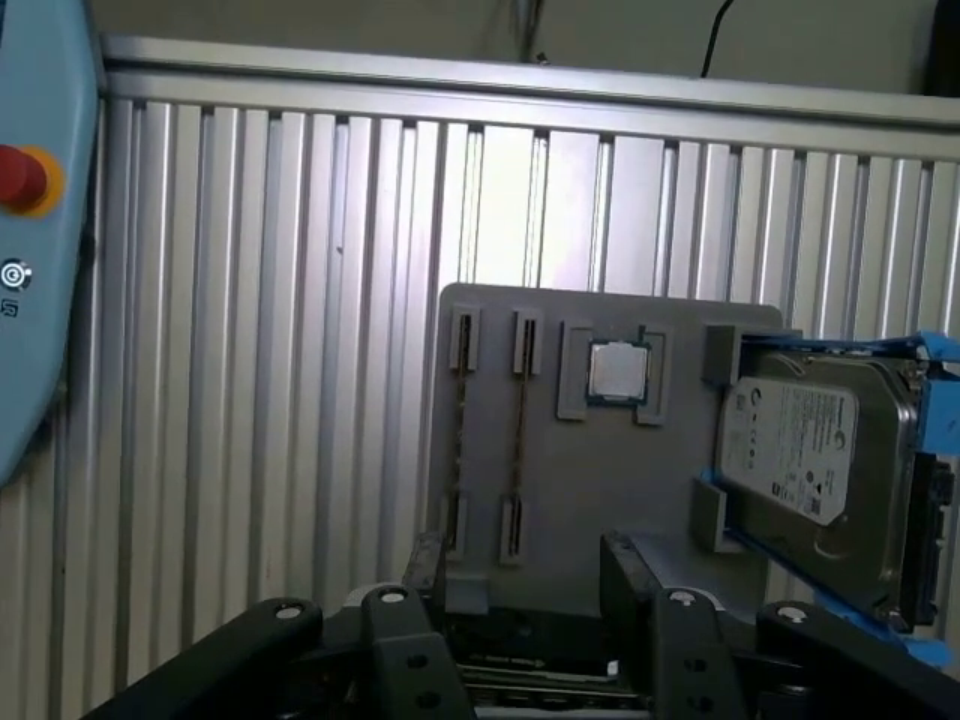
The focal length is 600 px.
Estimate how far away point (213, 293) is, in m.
0.352
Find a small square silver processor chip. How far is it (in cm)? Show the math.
Location: (618, 363)
Opposite edges: (615, 402), (620, 343)
Size in the image = √((620 - 615)² + (402 - 343)²) = 59 px
Actual size ≈ 3.5 cm
Distance from the camera = focal length × actual size / size in the image = 600 × 3.5 / 59 = 35.6 cm
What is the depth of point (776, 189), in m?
0.356
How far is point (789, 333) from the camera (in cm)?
31.6
